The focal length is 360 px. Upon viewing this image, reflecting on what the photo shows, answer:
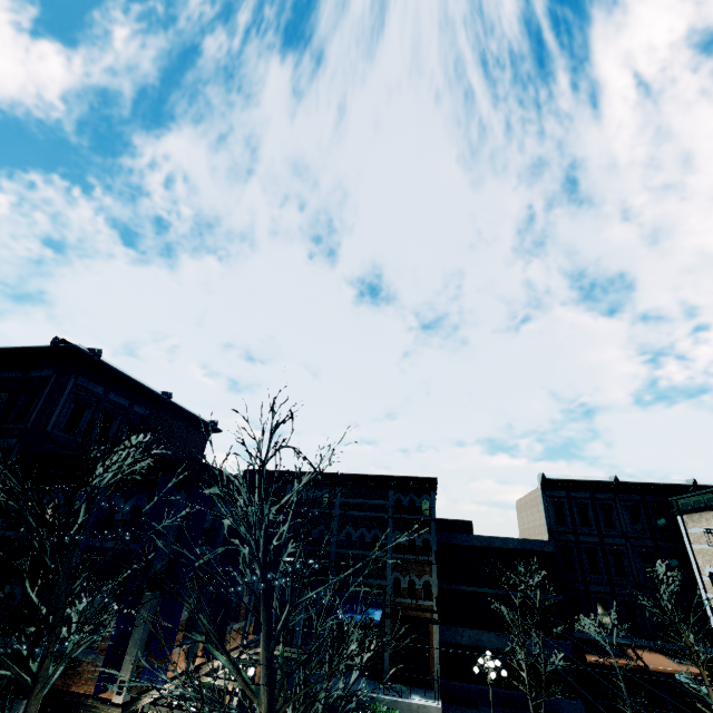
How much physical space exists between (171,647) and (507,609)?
53.8 ft

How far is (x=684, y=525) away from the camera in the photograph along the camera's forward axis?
22312 millimetres

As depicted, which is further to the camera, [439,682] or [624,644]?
[624,644]

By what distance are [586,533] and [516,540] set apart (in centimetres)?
529

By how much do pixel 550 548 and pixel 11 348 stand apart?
108 feet

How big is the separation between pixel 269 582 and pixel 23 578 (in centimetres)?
1099

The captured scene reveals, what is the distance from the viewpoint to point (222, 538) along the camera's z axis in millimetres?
14008

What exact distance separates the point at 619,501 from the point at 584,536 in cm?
379

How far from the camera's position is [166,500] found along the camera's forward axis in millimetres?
11320

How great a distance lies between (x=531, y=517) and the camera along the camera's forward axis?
33.7 m

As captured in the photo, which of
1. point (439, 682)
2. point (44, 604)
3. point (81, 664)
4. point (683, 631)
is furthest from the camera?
point (439, 682)

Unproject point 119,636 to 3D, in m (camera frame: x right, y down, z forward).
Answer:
(-6.32, 7.48, 9.52)

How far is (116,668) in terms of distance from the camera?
941 cm

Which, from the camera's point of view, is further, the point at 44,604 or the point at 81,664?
the point at 44,604

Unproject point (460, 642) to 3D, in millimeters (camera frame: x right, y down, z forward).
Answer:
(6830, 18737, 23375)

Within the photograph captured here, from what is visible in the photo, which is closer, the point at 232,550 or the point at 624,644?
the point at 232,550

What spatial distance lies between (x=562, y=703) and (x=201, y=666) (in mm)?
21681

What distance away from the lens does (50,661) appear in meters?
7.57

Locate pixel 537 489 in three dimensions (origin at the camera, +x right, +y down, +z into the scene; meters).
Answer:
(16.09, 11.83, 31.69)

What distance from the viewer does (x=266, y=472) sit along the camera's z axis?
28.9 meters

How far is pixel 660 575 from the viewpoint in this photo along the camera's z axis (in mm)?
17141

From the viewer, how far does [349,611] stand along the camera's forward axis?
22297 millimetres

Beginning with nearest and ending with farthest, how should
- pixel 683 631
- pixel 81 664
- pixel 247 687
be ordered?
pixel 247 687 < pixel 81 664 < pixel 683 631
